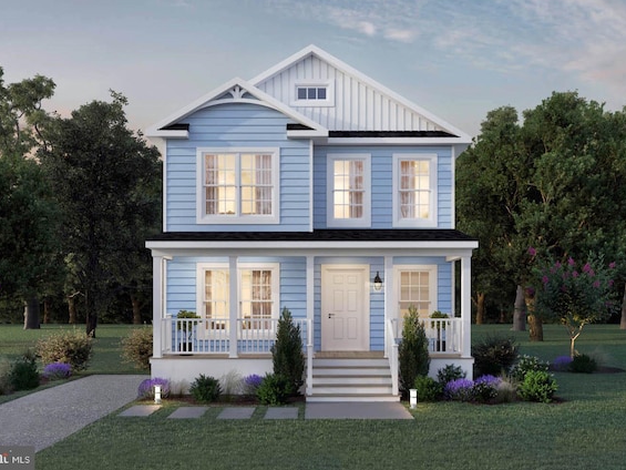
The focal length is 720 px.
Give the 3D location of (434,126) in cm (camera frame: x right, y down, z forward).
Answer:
(361, -320, 2117)

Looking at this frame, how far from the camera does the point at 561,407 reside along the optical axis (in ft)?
51.7

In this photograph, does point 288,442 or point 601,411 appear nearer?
point 288,442

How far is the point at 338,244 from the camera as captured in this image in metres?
18.2

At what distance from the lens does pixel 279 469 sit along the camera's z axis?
1010cm

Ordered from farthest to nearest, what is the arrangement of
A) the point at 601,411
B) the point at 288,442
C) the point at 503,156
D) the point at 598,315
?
the point at 503,156 > the point at 598,315 > the point at 601,411 > the point at 288,442

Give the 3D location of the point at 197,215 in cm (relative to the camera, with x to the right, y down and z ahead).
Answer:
(-319, -54, 1978)

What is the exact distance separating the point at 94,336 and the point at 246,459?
30660 millimetres

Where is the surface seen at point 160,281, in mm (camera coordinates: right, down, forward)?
(-3969, 1193, 18575)

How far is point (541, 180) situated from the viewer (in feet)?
112

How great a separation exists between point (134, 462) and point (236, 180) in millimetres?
10374

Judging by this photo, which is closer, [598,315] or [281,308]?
[281,308]

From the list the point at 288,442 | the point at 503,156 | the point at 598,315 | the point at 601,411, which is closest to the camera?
the point at 288,442

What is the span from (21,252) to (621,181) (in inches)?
1129

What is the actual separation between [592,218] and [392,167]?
17.6 metres

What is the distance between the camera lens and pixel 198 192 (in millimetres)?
19716

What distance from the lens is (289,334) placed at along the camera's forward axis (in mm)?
17312

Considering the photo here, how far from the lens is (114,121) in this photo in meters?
36.2

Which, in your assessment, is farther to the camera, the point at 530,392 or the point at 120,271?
the point at 120,271

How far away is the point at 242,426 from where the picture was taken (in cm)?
1358

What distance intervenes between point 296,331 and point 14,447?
7.32m

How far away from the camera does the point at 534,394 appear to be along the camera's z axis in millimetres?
16488

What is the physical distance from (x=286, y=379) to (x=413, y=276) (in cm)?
569
